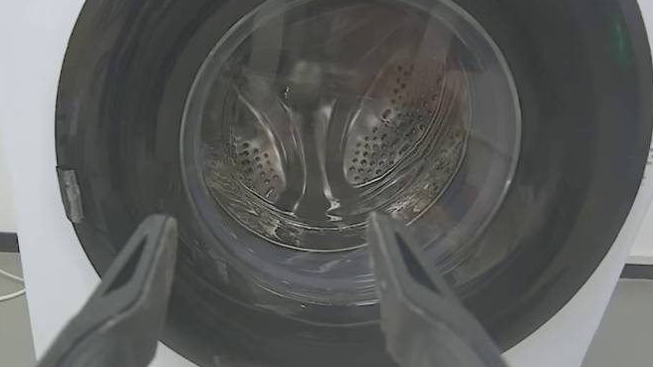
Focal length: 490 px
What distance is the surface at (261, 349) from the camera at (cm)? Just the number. 47.9
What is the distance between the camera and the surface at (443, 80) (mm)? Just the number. 462
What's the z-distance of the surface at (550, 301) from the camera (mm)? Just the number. 480
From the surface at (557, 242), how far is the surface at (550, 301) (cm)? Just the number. 6.1
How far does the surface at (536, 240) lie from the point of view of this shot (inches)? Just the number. 18.4
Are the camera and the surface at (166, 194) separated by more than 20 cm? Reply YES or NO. YES
